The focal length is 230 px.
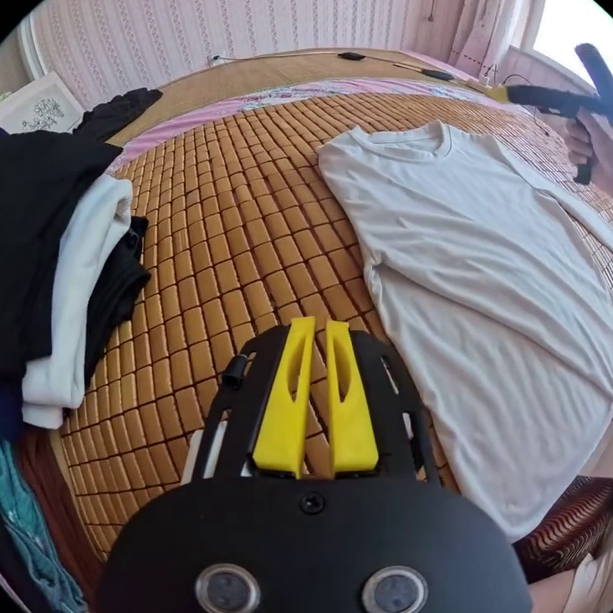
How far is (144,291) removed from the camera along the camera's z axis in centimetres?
26.7

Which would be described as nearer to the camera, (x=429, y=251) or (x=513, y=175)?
(x=429, y=251)

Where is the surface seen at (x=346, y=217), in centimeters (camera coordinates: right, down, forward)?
(5.1, -11.5, 29.1)

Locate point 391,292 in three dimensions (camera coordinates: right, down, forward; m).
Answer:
(0.091, -0.016, 0.240)

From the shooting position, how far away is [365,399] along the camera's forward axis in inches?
2.98

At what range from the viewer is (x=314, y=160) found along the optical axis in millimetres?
348

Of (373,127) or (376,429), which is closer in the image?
(376,429)

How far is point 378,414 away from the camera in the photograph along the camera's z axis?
70 mm

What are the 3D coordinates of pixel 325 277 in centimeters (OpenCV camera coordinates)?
(2.1, -3.2, 25.6)

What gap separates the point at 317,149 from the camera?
0.349 m

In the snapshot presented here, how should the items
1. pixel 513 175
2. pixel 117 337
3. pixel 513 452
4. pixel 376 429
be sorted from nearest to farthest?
pixel 376 429 < pixel 513 452 < pixel 117 337 < pixel 513 175

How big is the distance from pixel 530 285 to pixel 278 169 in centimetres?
41.7

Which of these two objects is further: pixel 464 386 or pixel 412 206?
pixel 412 206

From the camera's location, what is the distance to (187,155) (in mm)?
400

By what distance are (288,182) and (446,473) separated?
0.414 metres

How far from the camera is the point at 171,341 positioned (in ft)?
0.775

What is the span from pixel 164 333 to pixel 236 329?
90 mm

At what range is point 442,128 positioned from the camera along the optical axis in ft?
1.174

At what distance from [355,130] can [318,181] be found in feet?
0.501

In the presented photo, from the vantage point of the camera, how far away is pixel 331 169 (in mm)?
316

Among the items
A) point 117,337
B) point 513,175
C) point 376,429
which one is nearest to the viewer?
point 376,429

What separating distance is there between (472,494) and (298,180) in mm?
449

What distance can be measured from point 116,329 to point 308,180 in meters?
0.336
